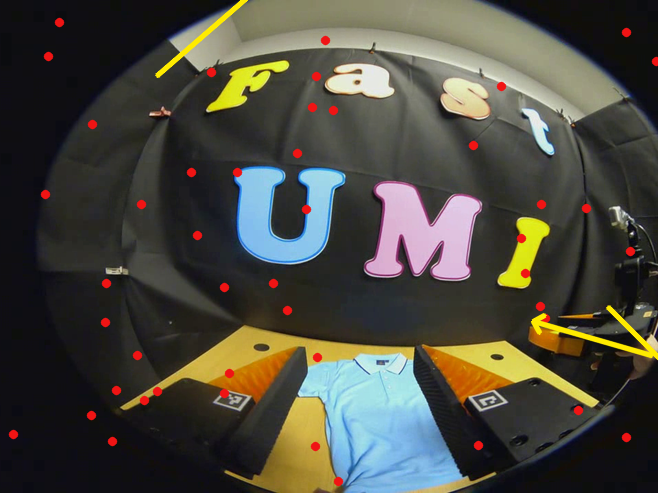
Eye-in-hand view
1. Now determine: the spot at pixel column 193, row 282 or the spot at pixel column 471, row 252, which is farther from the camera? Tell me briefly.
Probably the spot at pixel column 193, row 282.
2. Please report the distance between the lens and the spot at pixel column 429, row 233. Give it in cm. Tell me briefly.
57.2 cm, roughly.
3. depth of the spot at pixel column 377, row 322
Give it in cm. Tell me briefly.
Looks like 64.4 cm.
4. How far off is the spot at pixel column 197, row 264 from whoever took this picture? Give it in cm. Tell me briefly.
About 66.5 cm from the camera.
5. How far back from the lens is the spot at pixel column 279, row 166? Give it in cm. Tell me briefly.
Depth: 61.2 cm.
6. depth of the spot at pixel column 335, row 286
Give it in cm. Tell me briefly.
63.4 cm from the camera.
